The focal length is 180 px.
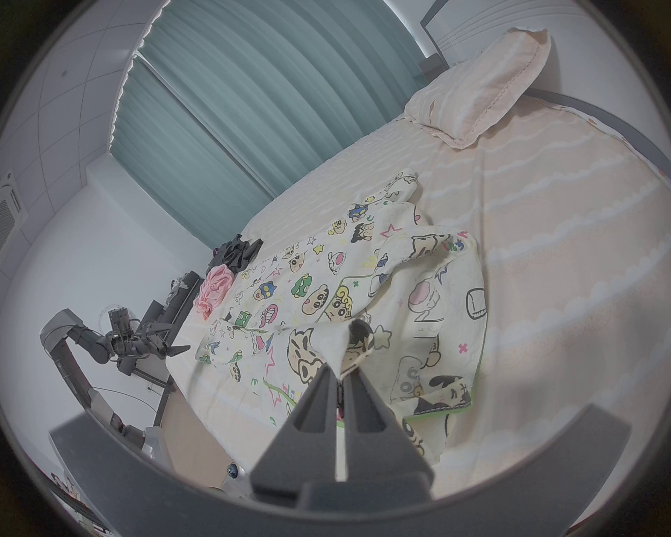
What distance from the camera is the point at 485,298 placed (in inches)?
4.73

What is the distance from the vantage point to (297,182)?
1285 mm

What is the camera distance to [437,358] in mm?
113

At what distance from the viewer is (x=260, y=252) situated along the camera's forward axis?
2.132ft

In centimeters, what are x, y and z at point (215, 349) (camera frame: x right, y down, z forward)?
(-27.5, 18.5, 34.5)

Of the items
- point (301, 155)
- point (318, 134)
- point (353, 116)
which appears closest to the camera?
point (353, 116)

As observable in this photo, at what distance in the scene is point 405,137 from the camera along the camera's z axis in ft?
1.628

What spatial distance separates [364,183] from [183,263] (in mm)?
2736

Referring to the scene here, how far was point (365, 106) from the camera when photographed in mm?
1056

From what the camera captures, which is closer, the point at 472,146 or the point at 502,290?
the point at 502,290

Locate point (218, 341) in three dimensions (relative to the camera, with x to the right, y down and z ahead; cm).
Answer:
(-28.1, 17.4, 37.1)

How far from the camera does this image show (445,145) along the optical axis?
12.46 inches

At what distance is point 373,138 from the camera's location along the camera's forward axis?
0.785m

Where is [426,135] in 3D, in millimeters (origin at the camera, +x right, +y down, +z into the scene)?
(257, -375, 407)

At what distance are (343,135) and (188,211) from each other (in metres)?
2.092

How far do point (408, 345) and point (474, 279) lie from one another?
0.080 m

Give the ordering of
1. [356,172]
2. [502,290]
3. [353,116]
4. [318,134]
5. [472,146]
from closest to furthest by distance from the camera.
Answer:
[502,290], [472,146], [356,172], [353,116], [318,134]

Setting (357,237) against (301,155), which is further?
(301,155)

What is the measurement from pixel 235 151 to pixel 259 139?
28.4 centimetres

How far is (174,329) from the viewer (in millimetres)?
1673

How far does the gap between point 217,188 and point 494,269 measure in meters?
2.254

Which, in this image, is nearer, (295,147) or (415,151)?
(415,151)

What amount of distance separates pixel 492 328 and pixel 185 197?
2703mm
